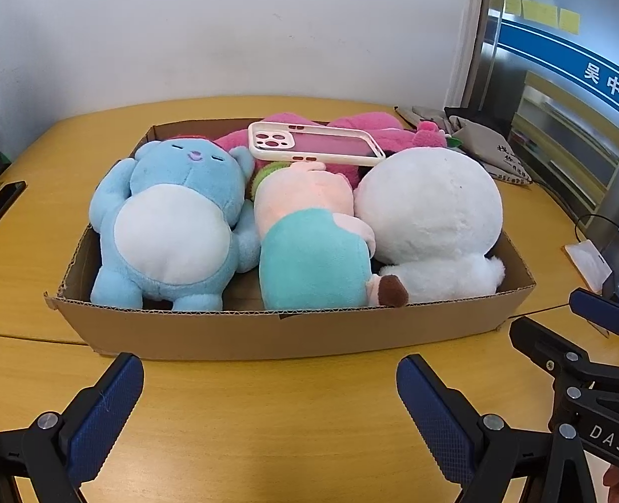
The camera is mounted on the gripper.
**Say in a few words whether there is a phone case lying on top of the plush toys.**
Yes, there is one.

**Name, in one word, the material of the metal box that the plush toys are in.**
Cardboard

**I'm checking: point column 165, row 125 further than 94 cm from the camera? Answer in JSON.**
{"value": false}

**Please report the distance between the lens and the table at column 255, row 471. In centimetres, please. Answer in JSON.**
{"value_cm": 18.6}

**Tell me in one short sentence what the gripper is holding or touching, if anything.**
The gripper isn't holding or touching anything.

